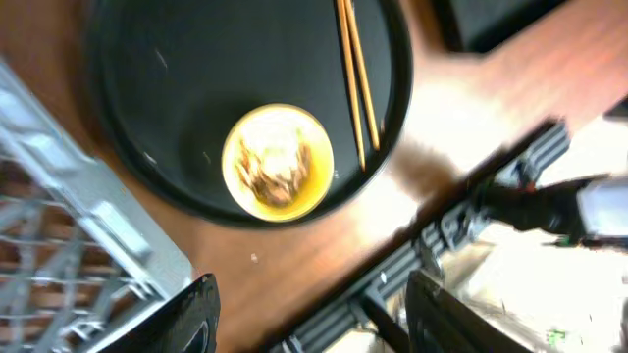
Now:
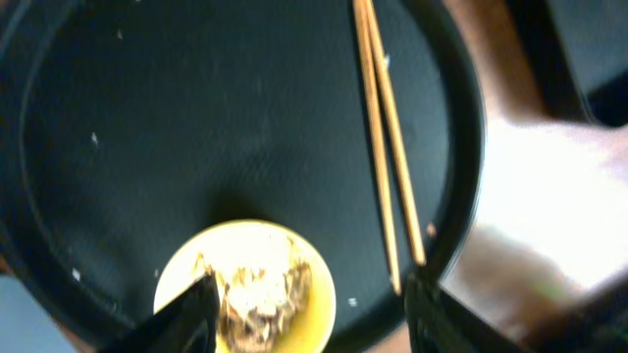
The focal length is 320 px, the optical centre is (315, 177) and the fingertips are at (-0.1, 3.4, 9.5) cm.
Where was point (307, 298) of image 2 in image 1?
[310, 166]
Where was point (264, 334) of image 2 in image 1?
[286, 188]
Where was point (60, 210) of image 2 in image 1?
[133, 107]
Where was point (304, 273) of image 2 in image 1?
[308, 149]
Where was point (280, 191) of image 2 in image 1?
[287, 98]
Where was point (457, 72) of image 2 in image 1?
[396, 21]
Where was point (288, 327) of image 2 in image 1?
[299, 186]
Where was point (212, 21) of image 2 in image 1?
out of view
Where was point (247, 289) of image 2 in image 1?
[273, 161]
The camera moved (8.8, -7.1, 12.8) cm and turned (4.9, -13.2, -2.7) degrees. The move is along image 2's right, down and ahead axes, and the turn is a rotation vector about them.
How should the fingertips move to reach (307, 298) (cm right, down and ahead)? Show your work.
In image 1: (310, 166)
Lens distortion: small
Corrected for the turn = (310, 166) rotated by (-4.9, 13.2, 2.7) degrees = (385, 195)
Shift in y = 195 - 298 = -103 px
Pixels from centre = 195 - 177 = 18 px
Depth = (focal length · move down - pixels from centre · move ahead) / shift = (320 · (-7.1) - 18 · 12.8) / (-103) = (-2272 - 230.4) / (-103) = -2502.4 / (-103) = 24.3 cm
Right of the camera = (x - centre x) · depth / focal length = (307 - 315) · 24.3 / 320 = -0.6 cm
Down from the camera = (y - centre y) · depth / focal length = (298 - 177) · 24.3 / 320 = 9.2 cm
Offset = (right, down, depth) - fingertips = (-0.6, 9.2, 24.3) - (-0.1, 3.4, 9.5) = (-0.5, 5.8, 14.8) cm
Between the fingers? no
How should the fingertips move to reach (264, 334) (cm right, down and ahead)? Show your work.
In image 1: (286, 188)
Lens distortion: small
Corrected for the turn = (286, 188) rotated by (-4.9, 13.2, 2.7) degrees = (359, 216)
Shift in y = 216 - 334 = -118 px
Pixels from centre = 216 - 177 = 39 px
Depth = (focal length · move down - pixels from centre · move ahead) / shift = (320 · (-7.1) - 39 · 12.8) / (-118) = (-2272 - 499.2) / (-118) = -2771.2 / (-118) = 23.5 cm
Right of the camera ≈ -3.8 cm
Down from the camera ≈ 11.7 cm
Offset = (right, down, depth) - fingertips = (-3.8, 11.7, 23.5) - (-0.1, 3.4, 9.5) = (-3.7, 8.3, 14.0) cm
Between the fingers? no
